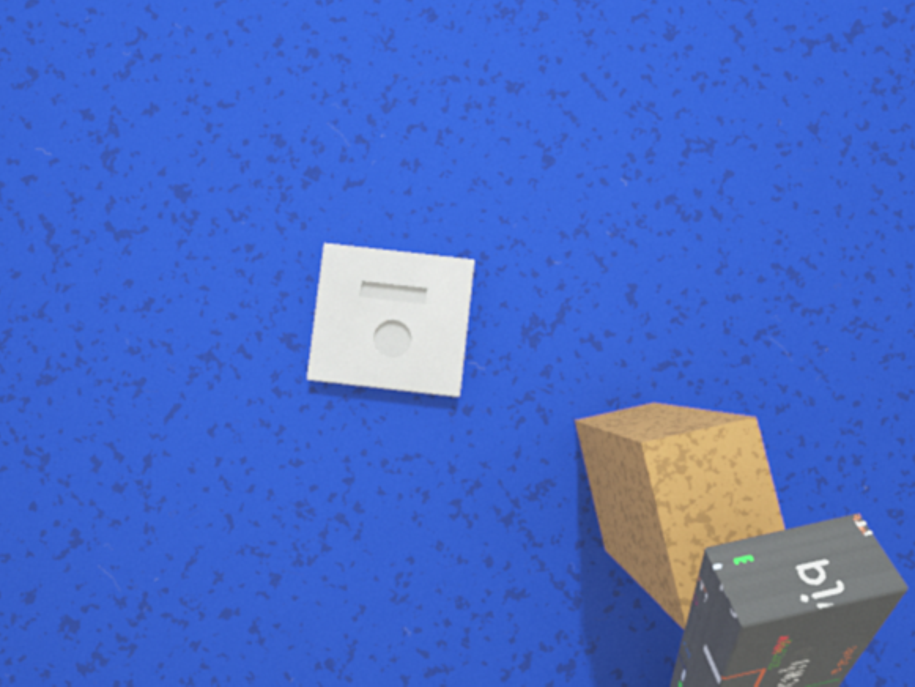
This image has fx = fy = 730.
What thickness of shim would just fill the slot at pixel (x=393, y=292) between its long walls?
roughly 0.008 metres

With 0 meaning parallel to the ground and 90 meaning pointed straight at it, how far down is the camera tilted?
roughly 87 deg

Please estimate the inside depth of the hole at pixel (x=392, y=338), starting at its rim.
roughly 0.004 metres

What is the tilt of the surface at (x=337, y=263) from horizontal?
roughly 0 deg

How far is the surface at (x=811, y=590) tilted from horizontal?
roughly 41 deg

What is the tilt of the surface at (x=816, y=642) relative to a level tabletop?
roughly 49 deg

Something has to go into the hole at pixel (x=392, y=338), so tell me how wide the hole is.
roughly 0.019 metres

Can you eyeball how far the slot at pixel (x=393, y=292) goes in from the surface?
roughly 0.004 metres

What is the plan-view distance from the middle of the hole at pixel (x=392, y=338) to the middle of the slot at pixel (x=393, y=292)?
roughly 0.023 metres

